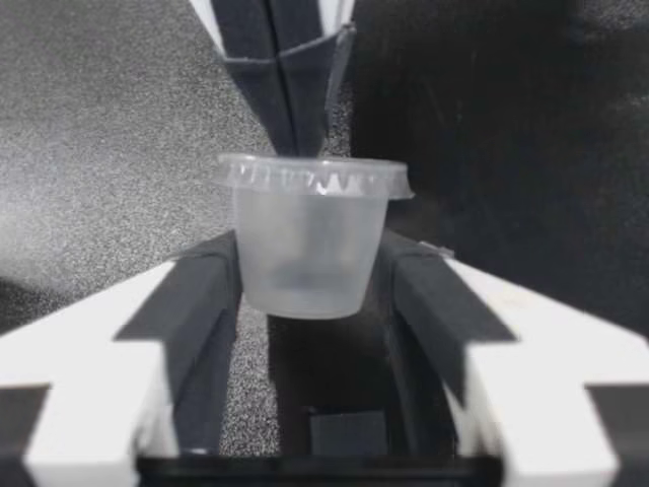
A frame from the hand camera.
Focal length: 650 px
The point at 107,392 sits 6.1 cm from the camera.
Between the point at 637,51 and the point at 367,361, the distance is 9.3 cm.
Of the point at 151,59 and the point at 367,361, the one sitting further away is the point at 151,59.
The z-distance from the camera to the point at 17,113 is 21.0 cm.
